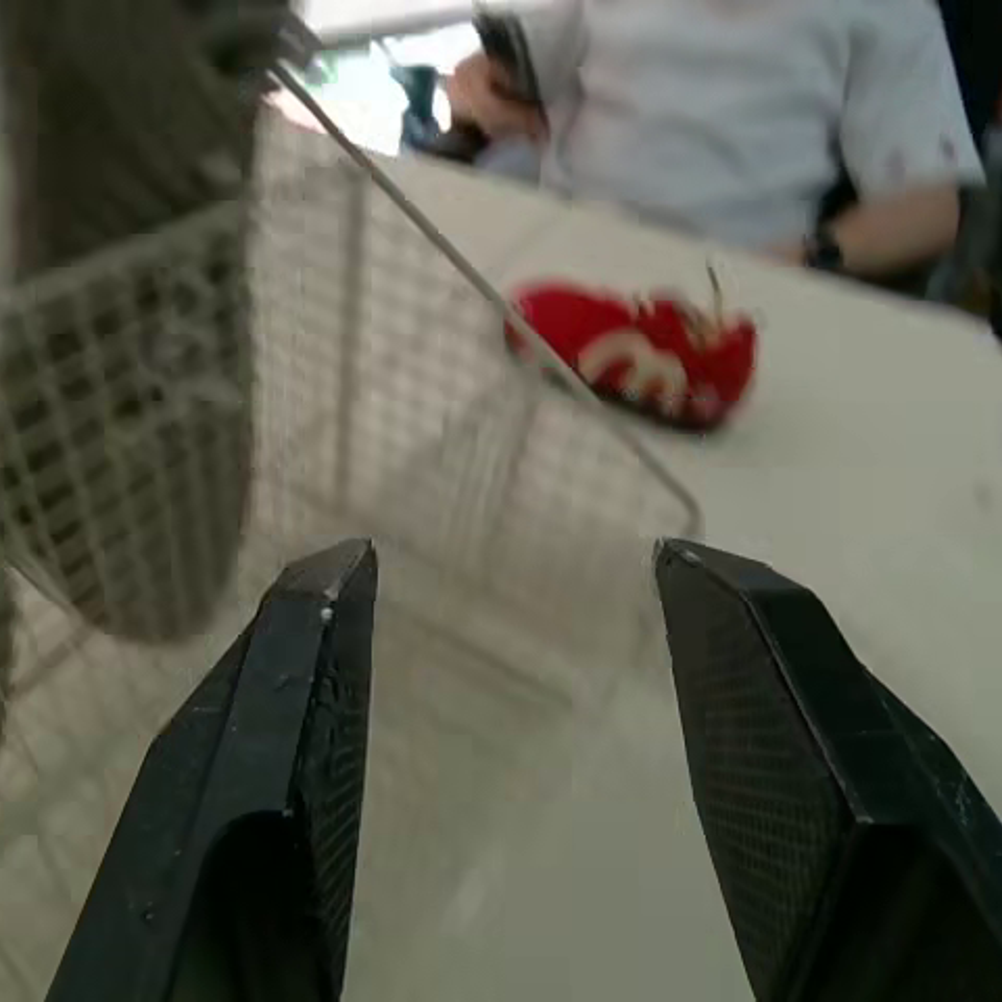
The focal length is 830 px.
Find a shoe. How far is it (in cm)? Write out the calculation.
Position in the image: (654, 355)
Opposite edges: (617, 401), (641, 302)
Span in pixels = √((641 − 617)² + (401 − 302)²) = 102 px
True span ≈ 5.9 cm
Depth = focal length × true span / span in pixels = 830 × 5.9 / 102 = 48.0 cm
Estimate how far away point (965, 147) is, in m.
0.86
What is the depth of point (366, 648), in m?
0.09
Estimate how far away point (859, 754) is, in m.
0.06
